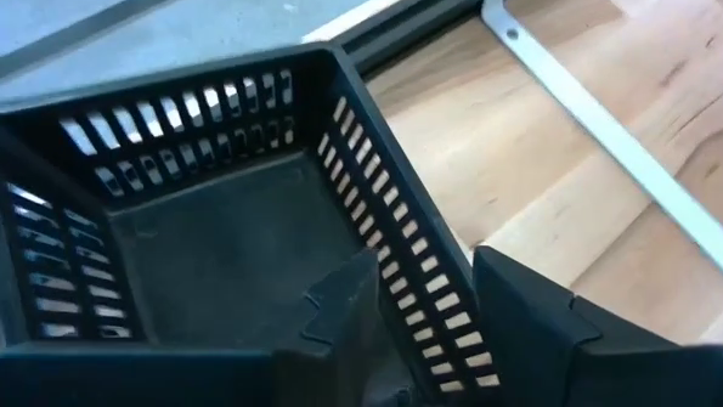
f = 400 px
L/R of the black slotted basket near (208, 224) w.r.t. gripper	left
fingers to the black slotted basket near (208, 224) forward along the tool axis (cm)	5
